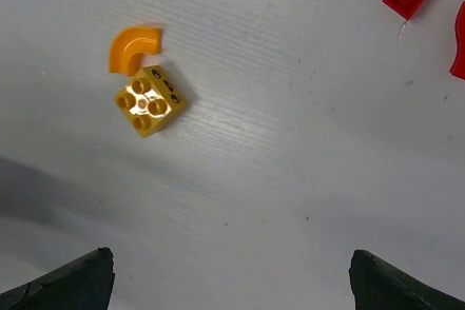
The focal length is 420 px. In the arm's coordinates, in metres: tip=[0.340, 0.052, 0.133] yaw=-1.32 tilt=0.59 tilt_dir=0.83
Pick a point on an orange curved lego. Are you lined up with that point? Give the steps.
Orange curved lego: pixel (136, 40)
Where the gripper would land: (306, 166)
Error right in the picture ≈ -0.110 m
Error up in the picture ≈ 0.073 m
Picture right, in the arm's axes = (cos(yaw), sin(yaw)) = (cos(-1.32), sin(-1.32)) = (0.248, -0.969)
Picture up, in the arm's axes = (-sin(yaw), cos(yaw)) = (0.969, 0.248)
Move = error right · picture right + error up · picture up = -0.110 · (0.248, -0.969) + 0.073 · (0.969, 0.248) = (0.043, 0.125) m
Goal = tip + move = (0.340, 0.052) + (0.043, 0.125) = (0.383, 0.177) m
Length of the move = √(0.043² + 0.125²) = 0.132 m
Lined up (within 0.02 m)? 0.132 ≥ 0.02, so no
